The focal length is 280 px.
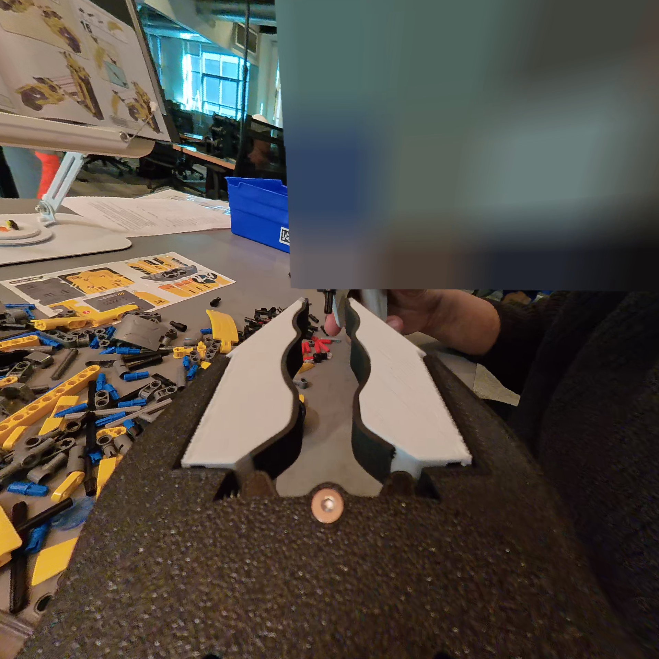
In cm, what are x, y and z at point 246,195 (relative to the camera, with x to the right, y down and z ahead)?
(-15.6, -25.3, 52.1)

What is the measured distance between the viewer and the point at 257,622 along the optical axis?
3.9cm

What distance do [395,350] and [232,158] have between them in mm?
2744

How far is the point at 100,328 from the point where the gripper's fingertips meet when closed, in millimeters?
233

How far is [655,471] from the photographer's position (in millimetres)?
130

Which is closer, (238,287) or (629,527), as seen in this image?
(629,527)

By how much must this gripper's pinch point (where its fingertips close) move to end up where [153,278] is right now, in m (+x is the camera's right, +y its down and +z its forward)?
(-0.224, -0.050, 0.199)

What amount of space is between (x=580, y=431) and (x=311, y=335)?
9.34 inches

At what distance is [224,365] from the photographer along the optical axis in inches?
3.57

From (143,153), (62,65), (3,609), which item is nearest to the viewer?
(3,609)

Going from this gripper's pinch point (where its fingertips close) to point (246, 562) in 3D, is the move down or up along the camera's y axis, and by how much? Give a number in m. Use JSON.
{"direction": "down", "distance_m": 0.052}

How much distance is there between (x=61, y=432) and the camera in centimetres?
16.2

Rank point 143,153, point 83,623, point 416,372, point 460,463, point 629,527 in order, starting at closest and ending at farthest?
point 83,623 → point 460,463 → point 416,372 → point 629,527 → point 143,153

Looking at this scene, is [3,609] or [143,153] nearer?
[3,609]

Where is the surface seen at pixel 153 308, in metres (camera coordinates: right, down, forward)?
(-0.190, -0.023, 0.299)

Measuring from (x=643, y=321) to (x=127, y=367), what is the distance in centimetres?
35.5

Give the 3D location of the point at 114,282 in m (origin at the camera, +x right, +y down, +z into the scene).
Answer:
(-0.251, -0.054, 0.322)

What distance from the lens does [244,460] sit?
6.4 centimetres

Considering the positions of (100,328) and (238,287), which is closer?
(100,328)

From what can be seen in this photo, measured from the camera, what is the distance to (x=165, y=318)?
0.290m

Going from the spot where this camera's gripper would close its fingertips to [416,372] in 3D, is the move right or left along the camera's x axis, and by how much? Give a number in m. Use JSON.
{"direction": "right", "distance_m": 0.028}

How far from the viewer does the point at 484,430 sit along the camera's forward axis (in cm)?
7.0

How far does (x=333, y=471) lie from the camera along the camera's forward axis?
0.191 meters

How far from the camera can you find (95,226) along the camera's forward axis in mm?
437

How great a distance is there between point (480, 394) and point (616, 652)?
1.240ft

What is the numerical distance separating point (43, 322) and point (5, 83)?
0.229m
